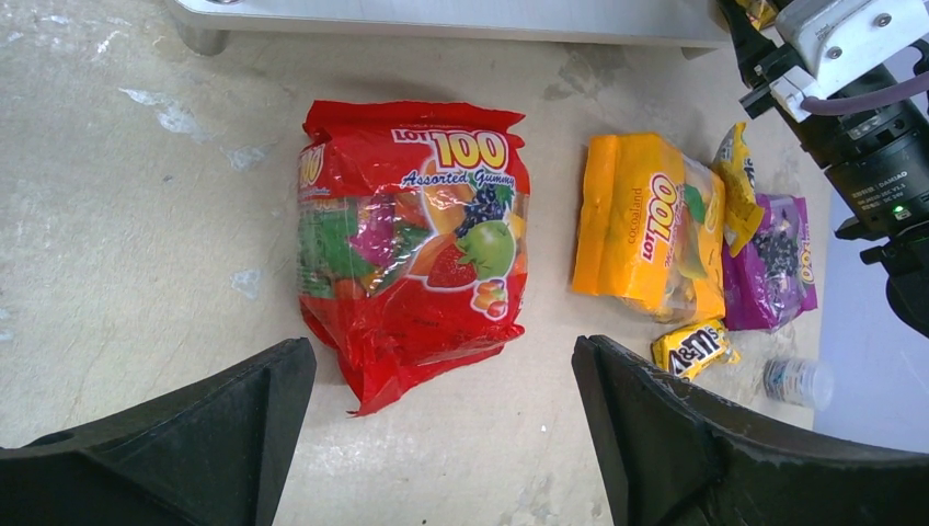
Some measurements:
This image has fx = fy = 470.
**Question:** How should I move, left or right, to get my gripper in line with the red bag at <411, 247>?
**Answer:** Left.

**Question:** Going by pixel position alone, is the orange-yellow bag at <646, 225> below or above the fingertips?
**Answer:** Above.

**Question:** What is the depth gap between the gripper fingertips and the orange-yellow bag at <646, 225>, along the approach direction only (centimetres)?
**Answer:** 17.7cm.

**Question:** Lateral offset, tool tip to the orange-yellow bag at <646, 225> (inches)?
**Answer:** Right by 5.4in.

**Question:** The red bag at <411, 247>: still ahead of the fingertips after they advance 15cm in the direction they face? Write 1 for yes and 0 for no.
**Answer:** 0

